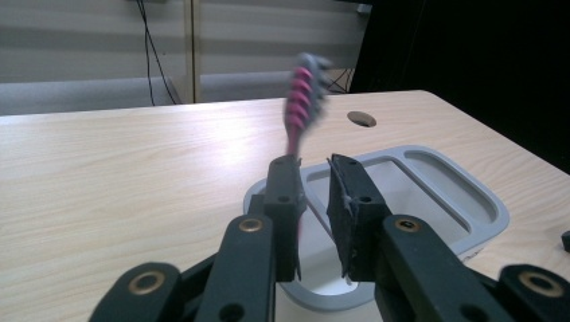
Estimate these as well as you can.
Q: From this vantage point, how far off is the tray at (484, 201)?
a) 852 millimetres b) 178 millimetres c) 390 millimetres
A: b
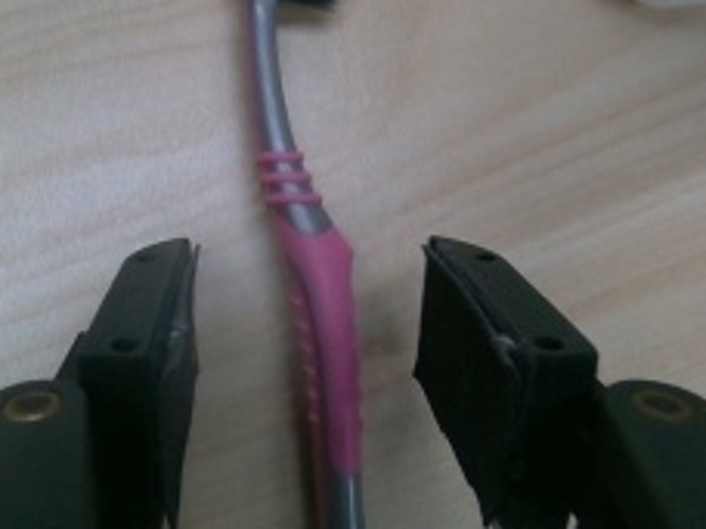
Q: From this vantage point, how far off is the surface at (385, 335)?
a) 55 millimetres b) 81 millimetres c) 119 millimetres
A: c
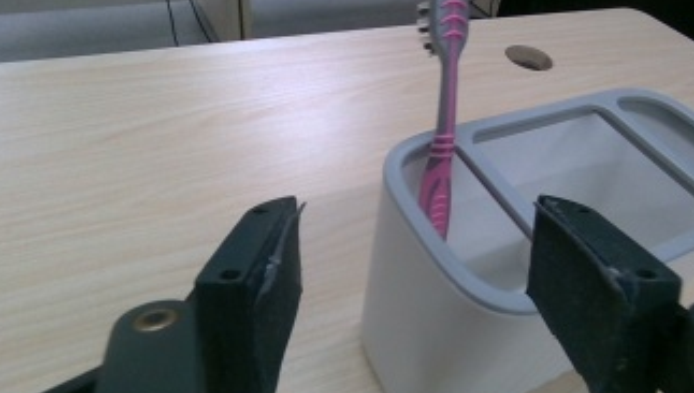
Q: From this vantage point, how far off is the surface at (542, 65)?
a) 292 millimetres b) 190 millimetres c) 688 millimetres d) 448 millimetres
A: d
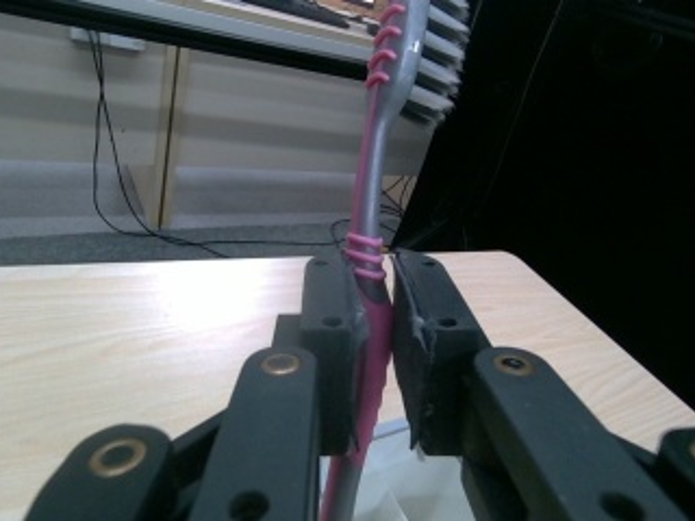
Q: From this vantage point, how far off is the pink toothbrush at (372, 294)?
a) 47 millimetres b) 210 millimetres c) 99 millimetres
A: c
